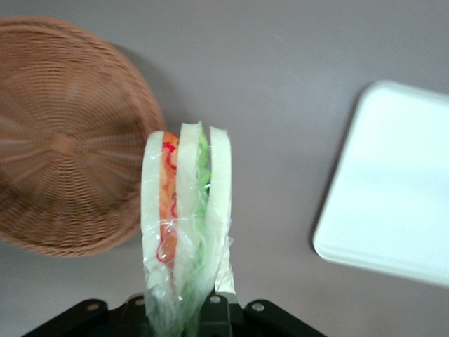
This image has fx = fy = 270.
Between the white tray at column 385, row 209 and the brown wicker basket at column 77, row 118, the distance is 45.6 cm.
